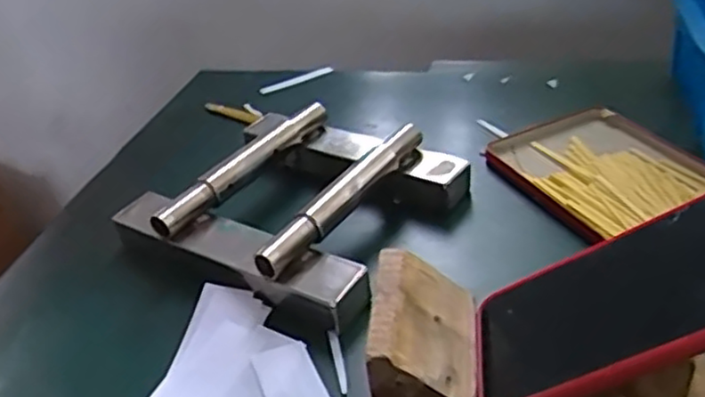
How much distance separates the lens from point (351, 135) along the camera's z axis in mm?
569

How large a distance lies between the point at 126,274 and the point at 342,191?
192 mm

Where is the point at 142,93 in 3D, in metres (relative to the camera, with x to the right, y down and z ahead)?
(-0.410, -0.205, 1.380)

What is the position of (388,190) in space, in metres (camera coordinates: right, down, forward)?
(0.027, -0.006, 0.526)

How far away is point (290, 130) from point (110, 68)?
3.180 feet

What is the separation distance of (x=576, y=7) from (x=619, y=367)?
1.01 metres

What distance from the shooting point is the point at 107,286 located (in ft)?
1.76

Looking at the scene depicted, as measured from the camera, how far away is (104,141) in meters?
1.45

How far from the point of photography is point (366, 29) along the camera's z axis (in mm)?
1219

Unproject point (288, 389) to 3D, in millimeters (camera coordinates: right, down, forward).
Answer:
(-35, 105, 387)

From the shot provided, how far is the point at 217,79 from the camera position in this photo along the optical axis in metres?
0.71

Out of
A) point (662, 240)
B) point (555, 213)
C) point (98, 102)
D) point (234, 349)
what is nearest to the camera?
point (662, 240)

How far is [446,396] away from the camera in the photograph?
1.064ft

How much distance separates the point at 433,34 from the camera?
1.14 meters

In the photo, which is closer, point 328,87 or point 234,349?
point 234,349

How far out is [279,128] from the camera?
0.55 metres

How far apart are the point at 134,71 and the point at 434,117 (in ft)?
2.79

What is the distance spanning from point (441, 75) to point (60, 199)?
1.06 meters

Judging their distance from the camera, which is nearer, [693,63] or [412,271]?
[412,271]

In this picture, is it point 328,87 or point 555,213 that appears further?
point 328,87

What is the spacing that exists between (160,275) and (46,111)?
1.10 metres

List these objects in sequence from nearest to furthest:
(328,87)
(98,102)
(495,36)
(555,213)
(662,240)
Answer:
(662,240), (555,213), (328,87), (495,36), (98,102)

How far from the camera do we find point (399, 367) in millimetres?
319
